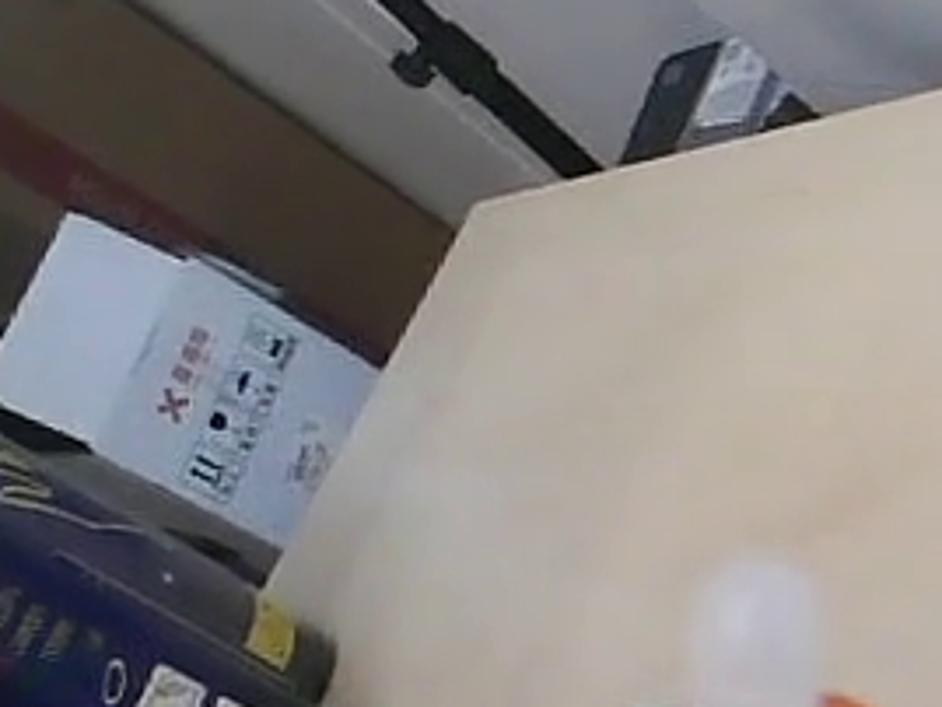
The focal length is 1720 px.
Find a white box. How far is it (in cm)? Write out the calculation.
Pixel: (145, 355)
Opposite edges: (130, 471), (230, 279)
Apparent size = √((230 − 130)² + (471 − 279)²) = 216 px
True size ≈ 20.2 cm
Distance = focal length × true size ÷ apparent size = 1720 × 20.2 ÷ 216 = 160.9 cm
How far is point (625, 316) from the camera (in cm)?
81.9
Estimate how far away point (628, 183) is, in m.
0.90
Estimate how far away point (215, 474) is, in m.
1.61
